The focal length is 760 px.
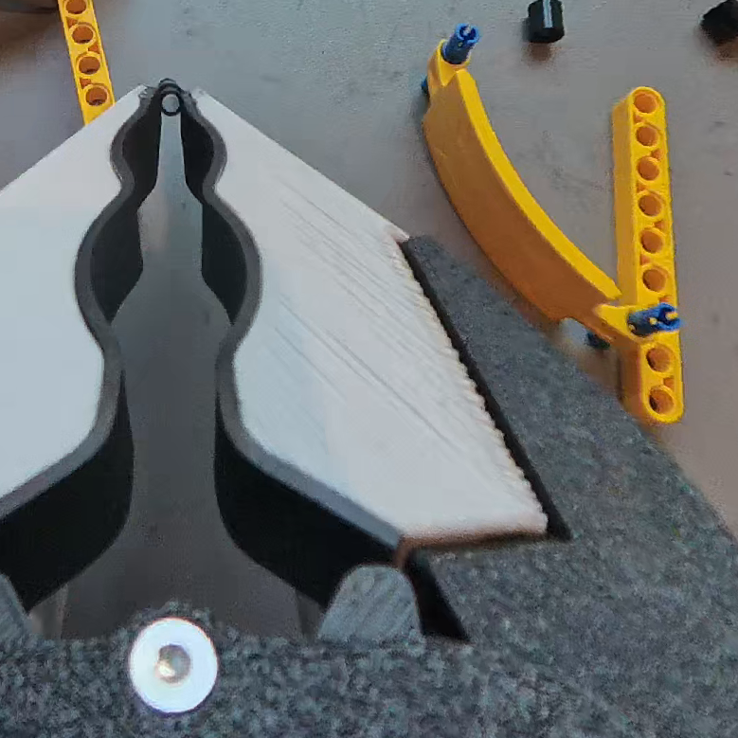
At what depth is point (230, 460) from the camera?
0.256 feet

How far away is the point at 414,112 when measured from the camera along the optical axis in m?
0.17

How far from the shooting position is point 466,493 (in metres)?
0.08

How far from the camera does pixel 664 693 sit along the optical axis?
0.07m

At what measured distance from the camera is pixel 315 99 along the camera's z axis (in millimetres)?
170

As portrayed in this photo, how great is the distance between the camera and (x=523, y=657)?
0.220ft

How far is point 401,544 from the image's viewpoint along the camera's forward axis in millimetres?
71

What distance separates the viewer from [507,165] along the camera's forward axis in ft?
0.50

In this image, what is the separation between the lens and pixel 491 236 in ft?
0.55
